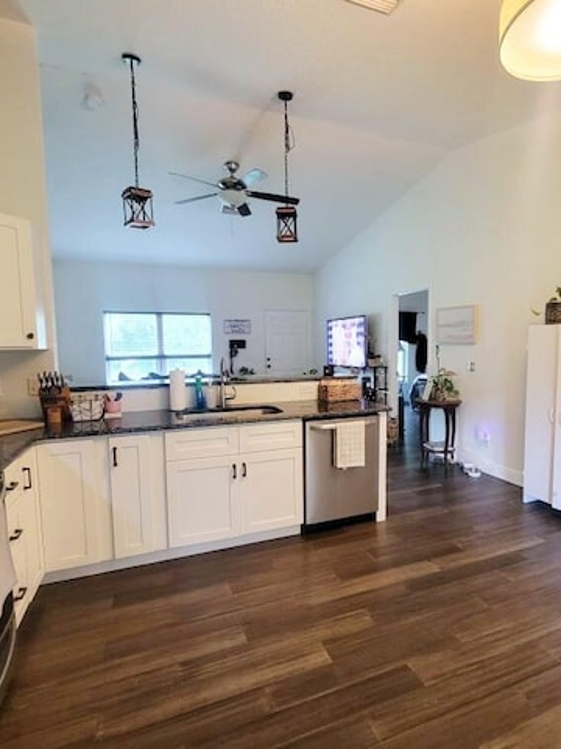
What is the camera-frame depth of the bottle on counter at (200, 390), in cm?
341.8
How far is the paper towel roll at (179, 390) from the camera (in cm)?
328.8
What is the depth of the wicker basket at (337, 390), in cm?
375.7
